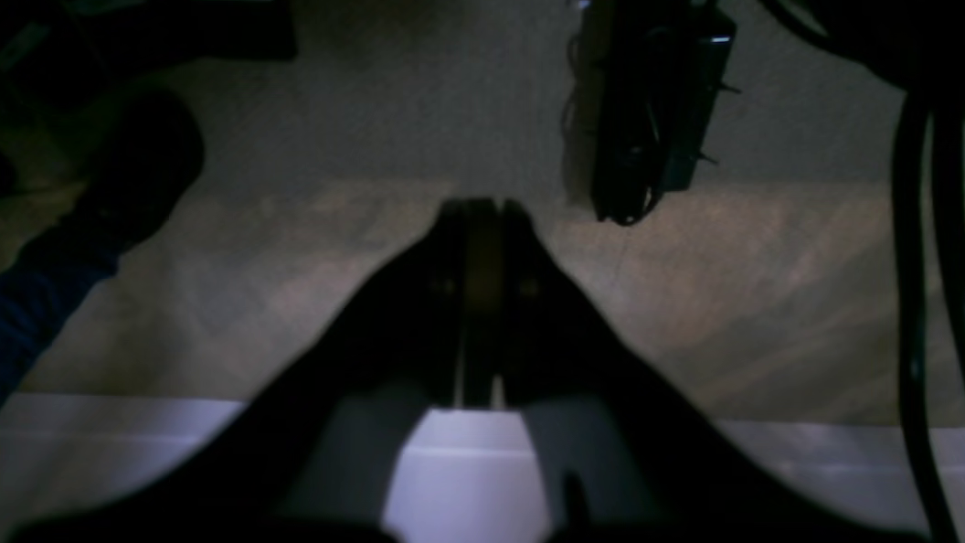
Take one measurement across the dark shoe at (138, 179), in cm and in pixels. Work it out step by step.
Real size ~ 17.1 cm
Endpoints: (108, 230), (185, 105)
Size in pixels = sqrt((185 - 108)**2 + (230 - 105)**2) = 147 px
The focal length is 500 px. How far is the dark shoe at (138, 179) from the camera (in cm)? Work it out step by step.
Distance = focal length * real size / size in pixels = 500 * 17.1 / 147 = 58.2 cm
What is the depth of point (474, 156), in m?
0.622
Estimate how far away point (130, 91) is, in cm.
57.7
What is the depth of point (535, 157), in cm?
61.8
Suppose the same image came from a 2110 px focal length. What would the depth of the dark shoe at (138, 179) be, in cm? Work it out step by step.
Distance = focal length * real size / size in pixels = 2110 * 17.1 / 147 = 245.4 cm
